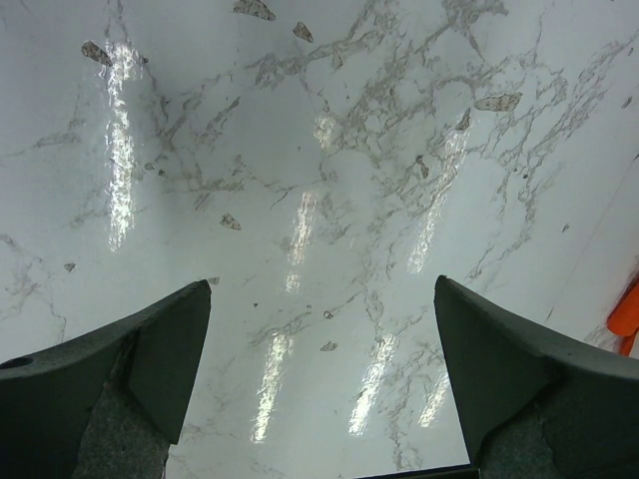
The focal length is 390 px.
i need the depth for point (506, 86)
About 19.6 cm
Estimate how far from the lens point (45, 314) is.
About 18.5 cm
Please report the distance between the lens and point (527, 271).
About 26.1 cm
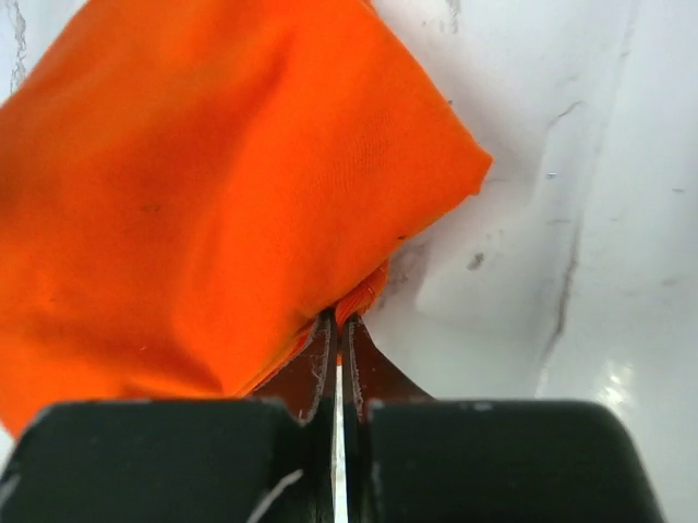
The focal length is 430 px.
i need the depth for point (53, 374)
About 16.8 cm
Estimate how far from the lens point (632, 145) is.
About 13.3 cm
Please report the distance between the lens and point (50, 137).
About 16.8 cm
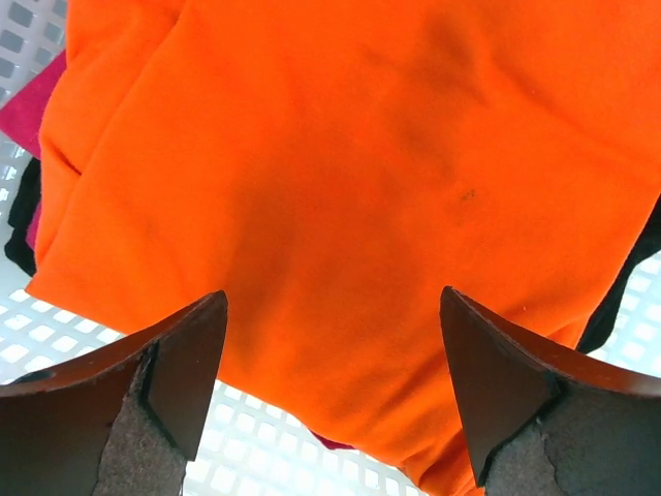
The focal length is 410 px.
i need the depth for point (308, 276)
About 15.7 cm
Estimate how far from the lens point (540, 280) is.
About 16.6 cm
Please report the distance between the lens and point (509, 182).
About 15.9 cm
